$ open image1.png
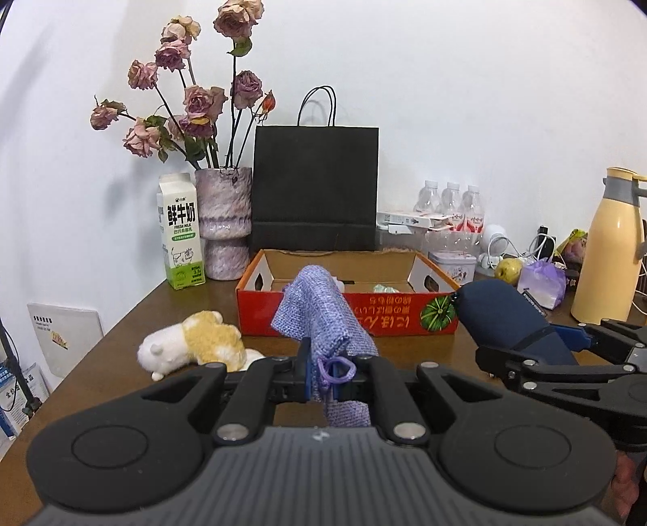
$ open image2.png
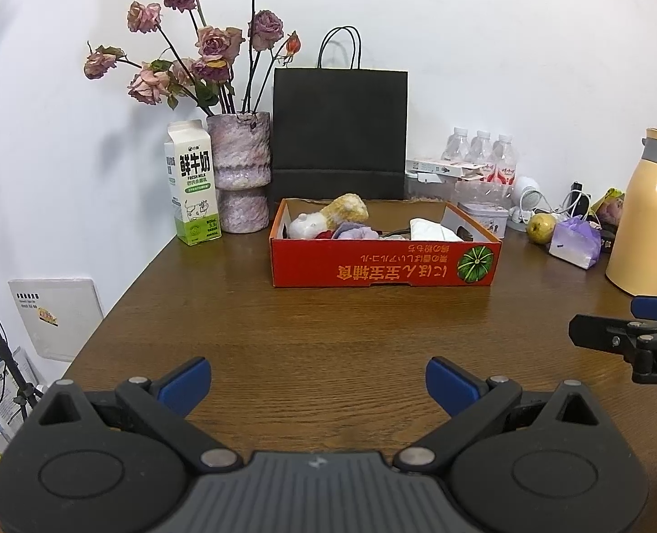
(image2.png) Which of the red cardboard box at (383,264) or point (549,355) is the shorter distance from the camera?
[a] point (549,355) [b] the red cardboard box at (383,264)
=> [a]
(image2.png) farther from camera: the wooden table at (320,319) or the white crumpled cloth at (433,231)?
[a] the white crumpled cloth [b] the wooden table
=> [a]
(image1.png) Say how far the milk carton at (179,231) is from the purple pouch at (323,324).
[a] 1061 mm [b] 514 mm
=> [b]
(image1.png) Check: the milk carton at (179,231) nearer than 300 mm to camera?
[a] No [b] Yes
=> [a]
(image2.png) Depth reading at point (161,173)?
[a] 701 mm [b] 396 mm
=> [a]
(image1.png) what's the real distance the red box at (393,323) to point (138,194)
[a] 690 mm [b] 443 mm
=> [a]
